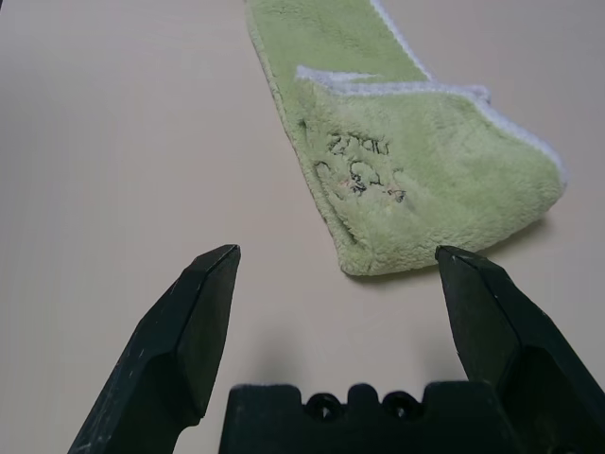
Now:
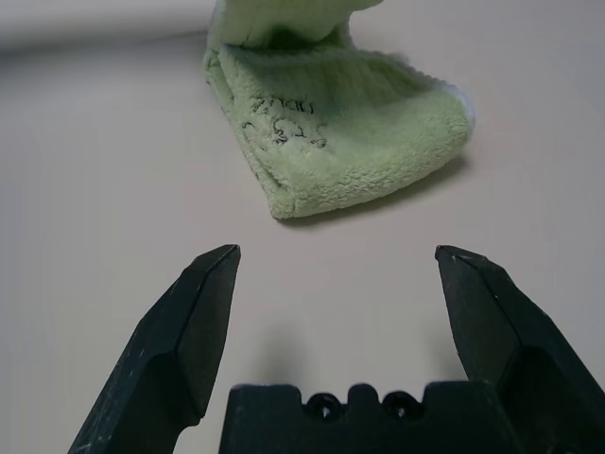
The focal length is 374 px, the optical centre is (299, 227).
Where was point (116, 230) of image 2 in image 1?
[165, 246]
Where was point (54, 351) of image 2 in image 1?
[102, 375]
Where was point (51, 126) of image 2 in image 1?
[100, 120]
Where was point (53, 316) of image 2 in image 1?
[101, 336]
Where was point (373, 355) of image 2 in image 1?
hidden
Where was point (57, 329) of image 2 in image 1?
[105, 351]
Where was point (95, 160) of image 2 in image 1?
[143, 163]
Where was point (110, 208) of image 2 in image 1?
[158, 220]
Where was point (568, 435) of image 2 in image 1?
on the gripper
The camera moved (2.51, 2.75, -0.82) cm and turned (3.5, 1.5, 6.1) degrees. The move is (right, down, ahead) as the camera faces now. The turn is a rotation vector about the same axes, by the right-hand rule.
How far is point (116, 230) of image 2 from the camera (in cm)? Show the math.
Match in image 1: (165, 246)
Lens distortion: small
Corrected for the turn = (165, 246) rotated by (-3.5, -1.5, -6.1) degrees = (157, 284)
Shift in y = 284 - 230 = 54 px
Pixels from centre = 284 - 227 = 57 px
Depth = (focal length * move down - pixels from centre * move ahead) / shift = (374 * 2.75 - 57 * (-0.82)) / 54 = (1028.5 - (-46.74)) / 54 = 1075.24 / 54 = 19.9 cm
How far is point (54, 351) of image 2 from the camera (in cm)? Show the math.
Match in image 1: (102, 375)
Lens distortion: small
Corrected for the turn = (102, 375) rotated by (-3.5, -1.5, -6.1) degrees = (102, 426)
Shift in y = 426 - 351 = 75 px
Pixels from centre = 426 - 227 = 199 px
Depth = (focal length * move down - pixels from centre * move ahead) / shift = (374 * 2.75 - 199 * (-0.82)) / 75 = (1028.5 - (-163.18)) / 75 = 1191.68 / 75 = 15.9 cm
